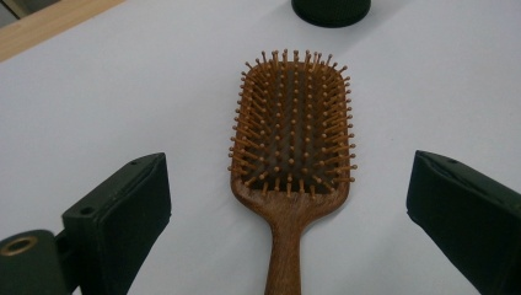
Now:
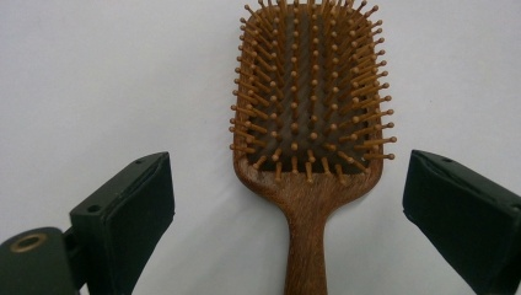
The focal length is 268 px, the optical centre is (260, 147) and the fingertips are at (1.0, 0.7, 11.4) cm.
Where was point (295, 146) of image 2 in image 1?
[277, 169]
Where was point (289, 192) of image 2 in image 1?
[273, 206]
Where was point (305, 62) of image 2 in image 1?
[289, 106]
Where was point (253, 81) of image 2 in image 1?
[249, 119]
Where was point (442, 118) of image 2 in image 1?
[401, 153]
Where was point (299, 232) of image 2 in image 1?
[279, 238]
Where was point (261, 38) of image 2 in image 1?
[256, 87]
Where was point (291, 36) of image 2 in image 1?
[279, 87]
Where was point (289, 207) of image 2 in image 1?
[273, 218]
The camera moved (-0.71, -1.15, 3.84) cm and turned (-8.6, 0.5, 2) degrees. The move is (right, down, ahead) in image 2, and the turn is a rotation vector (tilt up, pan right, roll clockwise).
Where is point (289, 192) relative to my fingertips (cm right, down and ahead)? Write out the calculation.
In image 1: (273, 206)
Lens distortion: small
Without the rotation = (273, 206) rotated by (8.6, -0.5, -2) degrees = (272, 164)
Shift in y = 164 − 192 = -28 px
Pixels from centre = 164 − 147 = 17 px
Depth = (focal length × move down − pixels from centre × move ahead) / shift = (268 × (-1.15) − 17 × 3.84) / (-28) = (-308.2 − 65.28) / (-28) = -373.48 / (-28) = 13.3 cm
Right of the camera = (x − centre x) × depth / focal length = (289 − 260) × 13.3 / 268 = 1.4 cm
Down from the camera = (y − centre y) × depth / focal length = (192 − 147) × 13.3 / 268 = 2.2 cm
From the fingertips = (right, down, depth) − fingertips = (1.4, 2.2, 13.3) − (1.0, 0.7, 11.4) = (0.4, 1.5, 1.9) cm
Between the fingers? no
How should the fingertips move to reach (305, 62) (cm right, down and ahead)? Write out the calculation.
In image 1: (289, 106)
Lens distortion: small
Without the rotation = (289, 106) rotated by (8.6, -0.5, -2) degrees = (285, 63)
Shift in x = 285 − 305 = -20 px
Pixels from centre = 285 − 260 = 25 px
Depth = (focal length × move right − pixels from centre × move ahead) / shift = (268 × (-0.71) − 25 × 3.84) / (-20) = (-190.28 − 96) / (-20) = -286.28 / (-20) = 14.3 cm
Right of the camera = (x − centre x) × depth / focal length = (305 − 260) × 14.3 / 268 = 2.4 cm
Down from the camera = (y − centre y) × depth / focal length = (62 − 147) × 14.3 / 268 = -4.5 cm
From the fingertips = (right, down, depth) − fingertips = (2.4, -4.5, 14.3) − (1.0, 0.7, 11.4) = (1.4, -5.2, 2.9) cm
Between the fingers? no
